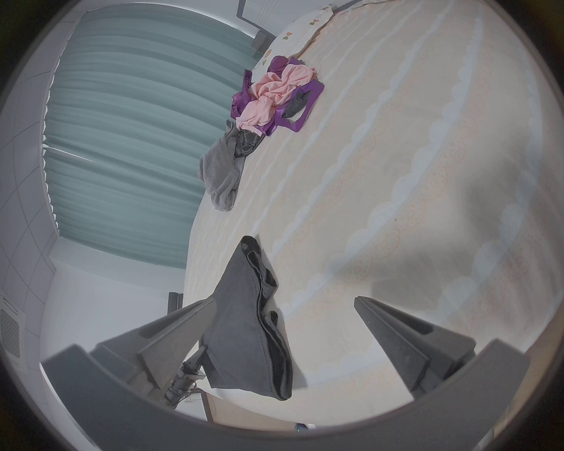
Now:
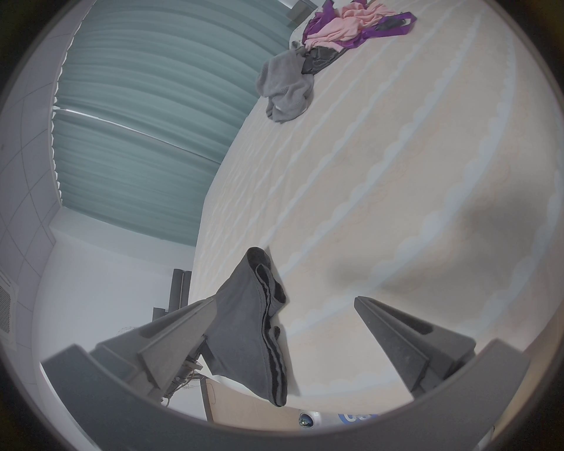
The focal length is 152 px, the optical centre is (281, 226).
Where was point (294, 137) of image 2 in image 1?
[223, 234]
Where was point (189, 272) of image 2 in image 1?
[182, 294]
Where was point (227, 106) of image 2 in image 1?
[203, 144]
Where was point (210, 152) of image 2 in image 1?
[192, 187]
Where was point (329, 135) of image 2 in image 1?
[231, 253]
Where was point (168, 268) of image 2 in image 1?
[162, 291]
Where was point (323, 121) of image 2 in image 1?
[232, 235]
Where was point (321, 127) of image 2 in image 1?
[231, 240]
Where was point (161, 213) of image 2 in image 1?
[152, 241]
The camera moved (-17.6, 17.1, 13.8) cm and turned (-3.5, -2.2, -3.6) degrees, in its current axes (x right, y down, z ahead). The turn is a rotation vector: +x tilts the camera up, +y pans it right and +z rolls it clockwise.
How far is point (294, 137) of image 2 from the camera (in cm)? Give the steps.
Same point in image 1: (223, 234)
Lens distortion: too large to triangulate
Estimated depth: about 28.8 cm
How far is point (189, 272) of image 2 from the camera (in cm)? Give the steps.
Same point in image 1: (182, 294)
Lens distortion: too large to triangulate
Estimated depth: about 215.0 cm
